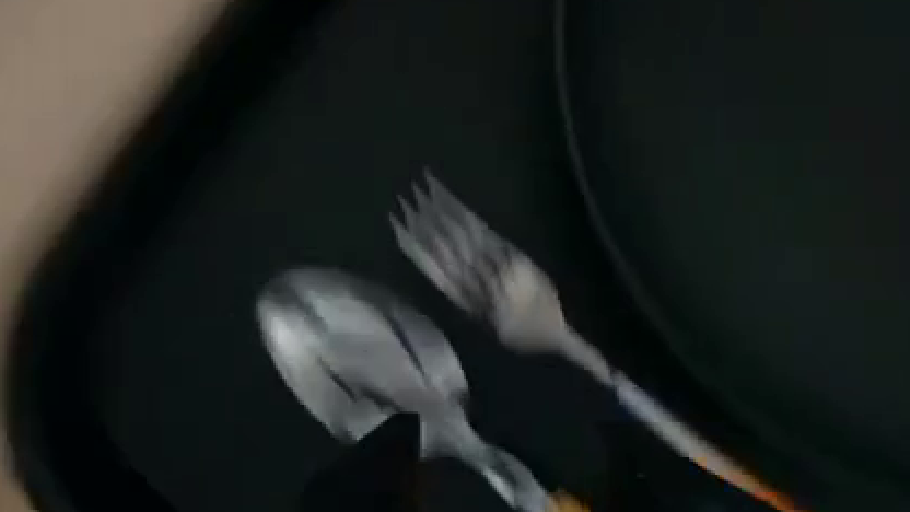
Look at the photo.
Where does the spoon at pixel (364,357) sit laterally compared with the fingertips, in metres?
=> Left: 0.036 metres.
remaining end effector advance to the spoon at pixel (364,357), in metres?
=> 0.100 metres.
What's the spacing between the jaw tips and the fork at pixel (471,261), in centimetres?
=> 10.8 centimetres.
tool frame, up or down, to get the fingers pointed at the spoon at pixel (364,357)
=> Down.
